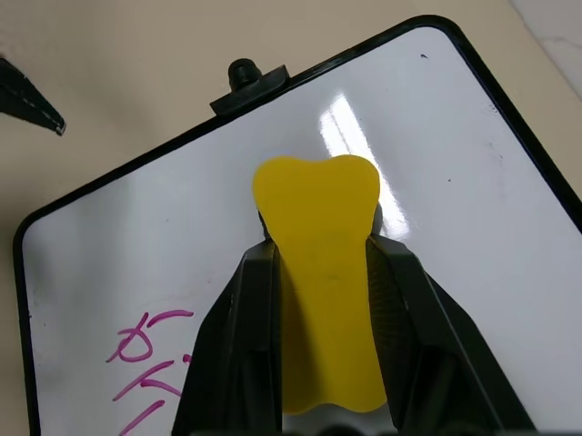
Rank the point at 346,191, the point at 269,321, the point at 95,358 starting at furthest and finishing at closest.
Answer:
the point at 95,358 → the point at 346,191 → the point at 269,321

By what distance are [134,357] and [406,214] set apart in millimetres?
104

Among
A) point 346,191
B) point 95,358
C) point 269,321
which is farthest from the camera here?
point 95,358

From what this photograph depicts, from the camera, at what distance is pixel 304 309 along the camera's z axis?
0.293ft

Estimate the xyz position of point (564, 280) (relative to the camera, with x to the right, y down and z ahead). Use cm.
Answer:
(7.6, 1.7, 9.7)

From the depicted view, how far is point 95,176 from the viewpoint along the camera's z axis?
148 mm

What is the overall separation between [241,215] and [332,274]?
0.153 ft

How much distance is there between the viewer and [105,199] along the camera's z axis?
0.141 meters

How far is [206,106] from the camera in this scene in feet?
0.459

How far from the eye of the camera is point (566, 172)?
102mm

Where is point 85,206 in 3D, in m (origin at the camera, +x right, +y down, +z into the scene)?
(-0.081, -0.005, 0.143)

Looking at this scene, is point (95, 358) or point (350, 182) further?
point (95, 358)

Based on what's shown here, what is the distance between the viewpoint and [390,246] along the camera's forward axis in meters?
0.087

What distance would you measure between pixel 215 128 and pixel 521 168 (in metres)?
0.103

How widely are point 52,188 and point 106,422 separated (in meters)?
0.098

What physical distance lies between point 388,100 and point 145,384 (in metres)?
0.127

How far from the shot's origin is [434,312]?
0.217 feet

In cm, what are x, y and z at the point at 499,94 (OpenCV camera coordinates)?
(6.7, -3.9, 11.2)

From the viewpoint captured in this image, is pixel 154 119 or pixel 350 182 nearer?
pixel 350 182

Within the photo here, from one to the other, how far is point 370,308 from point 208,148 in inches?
3.26

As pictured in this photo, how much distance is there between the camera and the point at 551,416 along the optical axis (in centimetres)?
9.3

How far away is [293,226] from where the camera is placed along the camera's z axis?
9.3cm

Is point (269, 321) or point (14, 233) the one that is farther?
point (14, 233)
